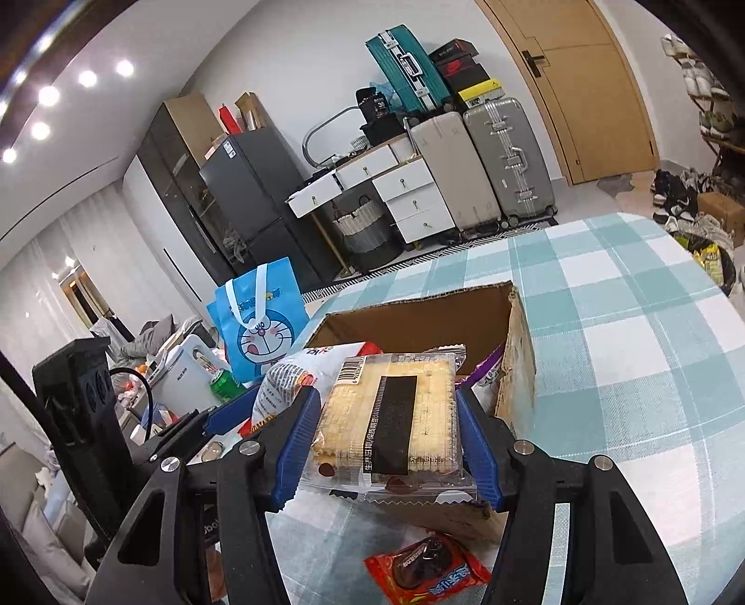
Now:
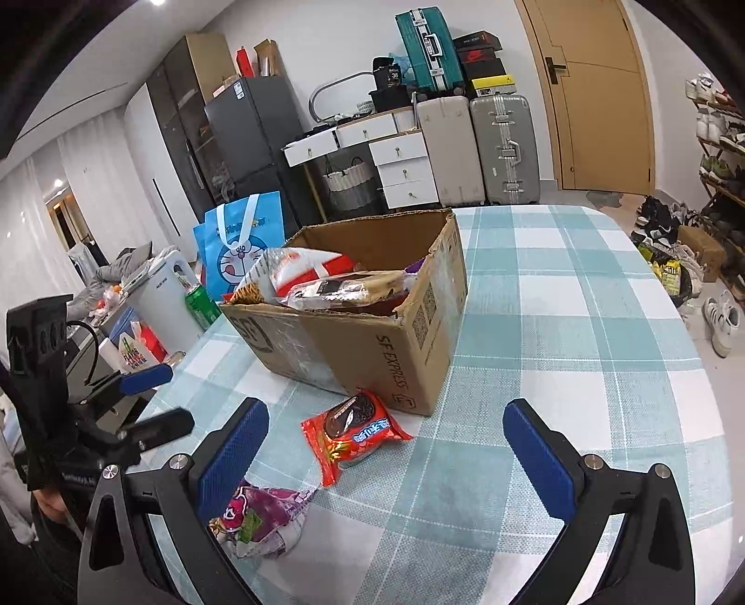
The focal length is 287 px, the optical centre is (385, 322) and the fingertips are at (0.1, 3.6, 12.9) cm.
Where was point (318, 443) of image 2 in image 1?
[388, 586]
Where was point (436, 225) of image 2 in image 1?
[493, 305]
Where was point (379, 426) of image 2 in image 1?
[458, 576]
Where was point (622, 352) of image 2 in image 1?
[707, 409]
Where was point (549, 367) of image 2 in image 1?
[638, 453]
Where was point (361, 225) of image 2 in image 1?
[396, 308]
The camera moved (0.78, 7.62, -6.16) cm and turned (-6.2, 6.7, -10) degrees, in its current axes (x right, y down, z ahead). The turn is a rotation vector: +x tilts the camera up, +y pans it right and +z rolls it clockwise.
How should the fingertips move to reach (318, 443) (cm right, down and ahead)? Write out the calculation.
Same point in image 1: (388, 586)
Lens distortion: too large to triangulate
Depth ≈ 22.7 cm
Right of the camera ≈ -5.8 cm
Down from the camera ≈ 10.5 cm
From the fingertips = (right, down, depth) - fingertips = (-5.8, 10.5, 22.7) - (0.1, 3.6, 12.9) = (-5.9, 6.9, 9.8) cm
Between the fingers? no
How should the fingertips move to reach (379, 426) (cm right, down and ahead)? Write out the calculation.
Same point in image 1: (458, 576)
Lens distortion: too large to triangulate
Depth ≈ 20.7 cm
Right of the camera ≈ -0.5 cm
Down from the camera ≈ 7.9 cm
From the fingertips = (right, down, depth) - fingertips = (-0.5, 7.9, 20.7) - (0.1, 3.6, 12.9) = (-0.6, 4.3, 7.8) cm
Between the fingers? no
